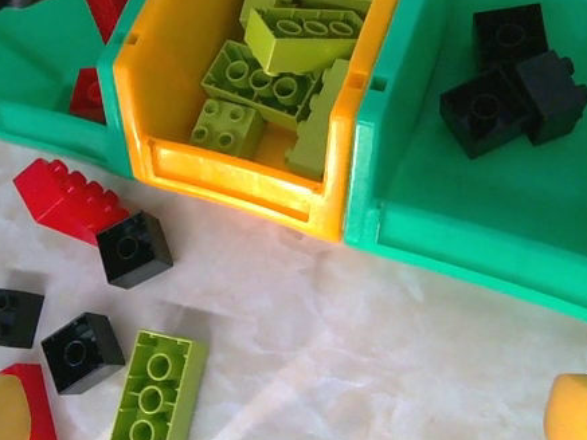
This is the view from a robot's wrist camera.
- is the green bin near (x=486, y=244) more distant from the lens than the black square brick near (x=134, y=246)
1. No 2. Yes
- 1. No
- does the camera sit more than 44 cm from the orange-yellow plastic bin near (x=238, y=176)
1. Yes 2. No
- 2. No
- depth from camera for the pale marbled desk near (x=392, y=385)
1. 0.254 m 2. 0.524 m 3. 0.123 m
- 1. 0.254 m
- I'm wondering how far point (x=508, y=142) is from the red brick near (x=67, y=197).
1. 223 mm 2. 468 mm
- 1. 223 mm
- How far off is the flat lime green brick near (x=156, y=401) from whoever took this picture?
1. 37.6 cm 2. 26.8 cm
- 2. 26.8 cm
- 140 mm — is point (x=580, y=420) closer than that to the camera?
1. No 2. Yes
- 2. Yes
